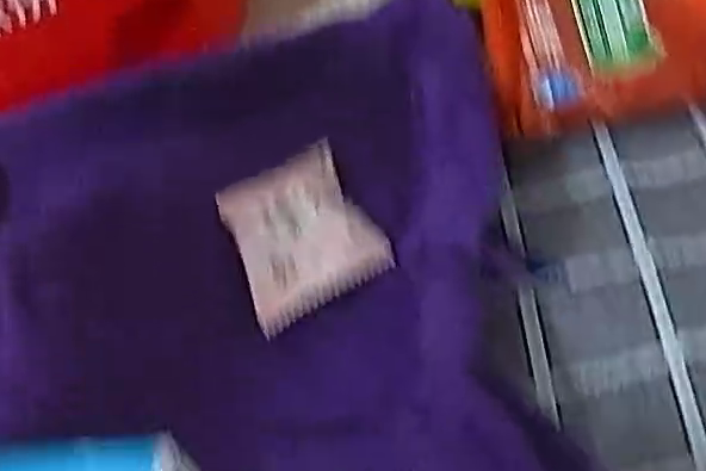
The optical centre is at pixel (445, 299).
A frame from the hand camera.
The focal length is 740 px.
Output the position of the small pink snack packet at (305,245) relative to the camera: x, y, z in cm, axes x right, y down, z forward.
(-5.6, -2.4, 26.1)
